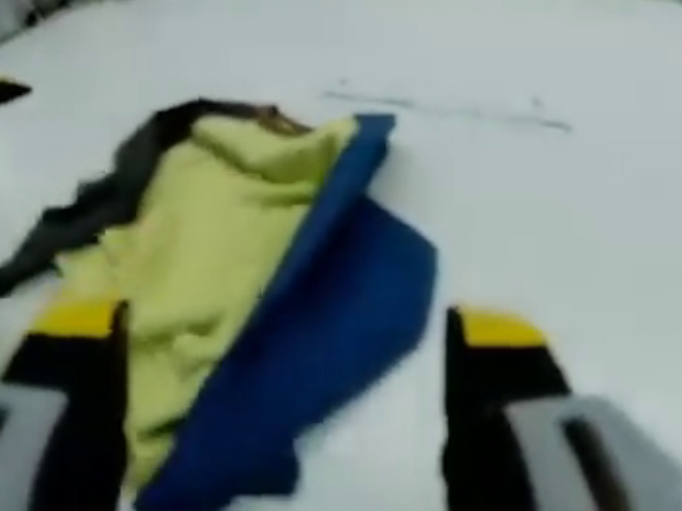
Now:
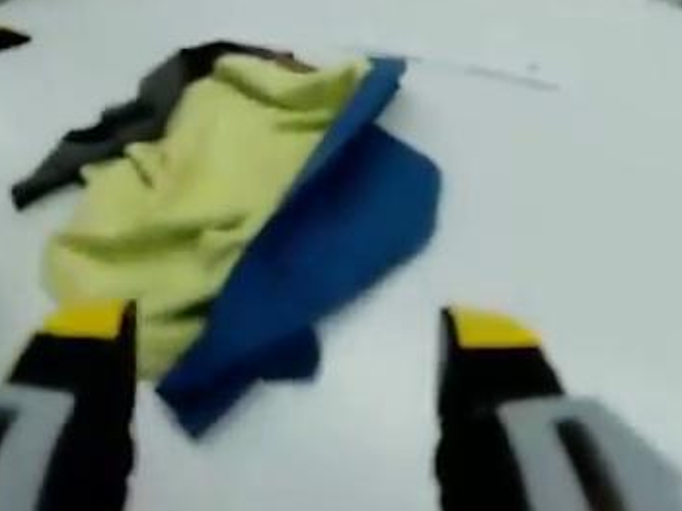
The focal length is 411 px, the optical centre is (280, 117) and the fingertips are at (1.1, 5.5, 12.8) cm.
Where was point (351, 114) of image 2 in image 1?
[335, 187]
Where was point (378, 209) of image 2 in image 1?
[364, 304]
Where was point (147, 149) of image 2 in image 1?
[118, 235]
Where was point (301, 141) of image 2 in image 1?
[282, 221]
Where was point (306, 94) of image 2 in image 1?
[288, 164]
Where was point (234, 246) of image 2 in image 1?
[208, 353]
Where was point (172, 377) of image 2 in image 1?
[148, 492]
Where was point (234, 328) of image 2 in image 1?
[210, 443]
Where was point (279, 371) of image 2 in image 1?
[258, 488]
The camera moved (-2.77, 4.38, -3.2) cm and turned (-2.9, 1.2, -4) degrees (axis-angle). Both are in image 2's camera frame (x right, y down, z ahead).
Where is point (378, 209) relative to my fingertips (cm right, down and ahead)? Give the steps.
Match in image 1: (364, 304)
Lens distortion: too large to triangulate
Depth by eye ~ 26.5 cm
Right of the camera ~ 6.6 cm
Down from the camera ~ 6.1 cm
Offset = (right, down, depth) - fingertips = (6.6, 6.1, 26.5) - (1.1, 5.5, 12.8) = (5.5, 0.6, 13.7) cm
Would the fingertips close on that exact spot? no
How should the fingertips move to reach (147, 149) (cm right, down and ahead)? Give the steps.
Match in image 1: (118, 235)
Lens distortion: too large to triangulate
Depth by eye ~ 34.8 cm
Right of the camera ~ -11.8 cm
Down from the camera ~ 2.8 cm
Offset = (right, down, depth) - fingertips = (-11.8, 2.8, 34.8) - (1.1, 5.5, 12.8) = (-12.9, -2.7, 22.0) cm
Would the fingertips close on that exact spot? no
